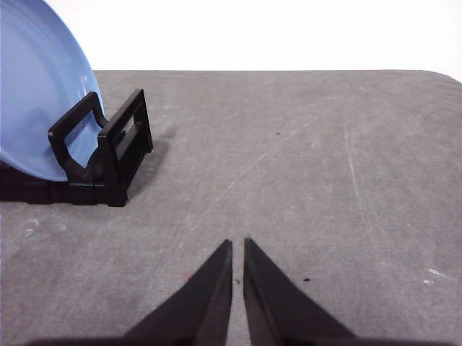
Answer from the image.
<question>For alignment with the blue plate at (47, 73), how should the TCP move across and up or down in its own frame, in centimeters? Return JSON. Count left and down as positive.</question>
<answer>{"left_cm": 21.0, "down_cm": -4.3}</answer>
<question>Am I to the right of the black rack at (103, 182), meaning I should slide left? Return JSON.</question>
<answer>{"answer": true}</answer>
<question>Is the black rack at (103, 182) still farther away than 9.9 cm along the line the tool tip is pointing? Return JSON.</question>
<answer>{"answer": true}</answer>
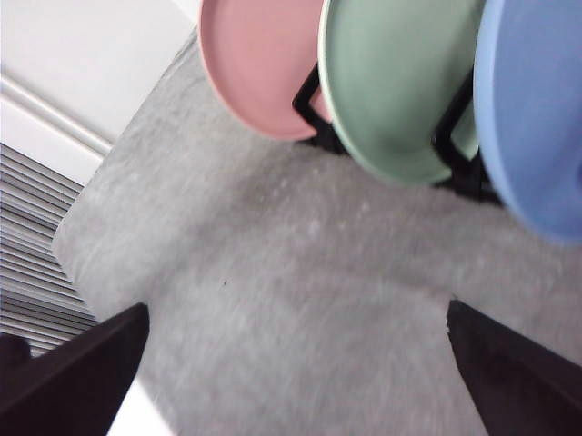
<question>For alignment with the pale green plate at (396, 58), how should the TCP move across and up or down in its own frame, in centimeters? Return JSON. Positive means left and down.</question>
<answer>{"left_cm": -7.5, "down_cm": -7.1}</answer>
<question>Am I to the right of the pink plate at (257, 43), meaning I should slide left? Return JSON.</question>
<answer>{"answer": true}</answer>
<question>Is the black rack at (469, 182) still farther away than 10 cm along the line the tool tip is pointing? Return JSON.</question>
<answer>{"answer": true}</answer>
